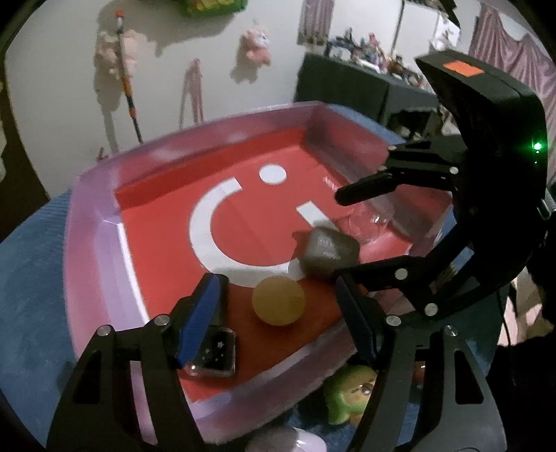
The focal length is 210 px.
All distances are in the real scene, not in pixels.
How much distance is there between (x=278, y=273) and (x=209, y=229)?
76 millimetres

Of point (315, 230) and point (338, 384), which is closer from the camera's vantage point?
point (338, 384)

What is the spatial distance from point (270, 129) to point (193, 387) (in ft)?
0.91

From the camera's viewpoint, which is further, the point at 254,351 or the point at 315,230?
the point at 315,230

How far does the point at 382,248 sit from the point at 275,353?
0.14 meters

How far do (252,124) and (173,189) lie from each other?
117mm

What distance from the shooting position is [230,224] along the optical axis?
20.2 centimetres

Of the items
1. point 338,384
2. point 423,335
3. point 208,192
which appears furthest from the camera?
point 208,192

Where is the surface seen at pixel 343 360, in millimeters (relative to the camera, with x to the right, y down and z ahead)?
(39, 79, 99)

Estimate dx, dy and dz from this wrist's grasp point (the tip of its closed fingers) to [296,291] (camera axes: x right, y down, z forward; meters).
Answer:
(0.015, 0.015, 0.017)

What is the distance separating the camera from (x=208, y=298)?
9.6 cm

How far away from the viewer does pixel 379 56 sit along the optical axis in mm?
1225

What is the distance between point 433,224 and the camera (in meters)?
0.19

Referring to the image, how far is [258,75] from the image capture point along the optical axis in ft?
3.68

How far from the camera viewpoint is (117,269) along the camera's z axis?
0.15m

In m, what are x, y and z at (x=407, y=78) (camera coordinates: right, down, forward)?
(1.079, -1.186, 1.224)

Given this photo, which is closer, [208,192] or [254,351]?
[254,351]

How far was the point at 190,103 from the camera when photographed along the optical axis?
1.01 meters

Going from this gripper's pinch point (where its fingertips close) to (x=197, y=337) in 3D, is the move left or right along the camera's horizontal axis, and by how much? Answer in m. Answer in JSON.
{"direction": "left", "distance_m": 0.033}

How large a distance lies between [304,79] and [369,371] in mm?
1606

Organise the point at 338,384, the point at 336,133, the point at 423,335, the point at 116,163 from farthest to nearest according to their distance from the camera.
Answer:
the point at 336,133
the point at 116,163
the point at 338,384
the point at 423,335

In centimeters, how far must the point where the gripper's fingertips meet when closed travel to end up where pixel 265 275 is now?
4.4

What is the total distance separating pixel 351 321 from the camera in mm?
87

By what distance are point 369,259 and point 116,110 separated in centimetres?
122.5

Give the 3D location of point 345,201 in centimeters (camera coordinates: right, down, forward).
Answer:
(5.8, -1.7, 17.2)

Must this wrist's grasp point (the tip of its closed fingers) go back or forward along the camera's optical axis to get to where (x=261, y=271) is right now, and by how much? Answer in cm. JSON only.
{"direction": "forward", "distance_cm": 4.4}

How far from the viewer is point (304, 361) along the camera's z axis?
126mm
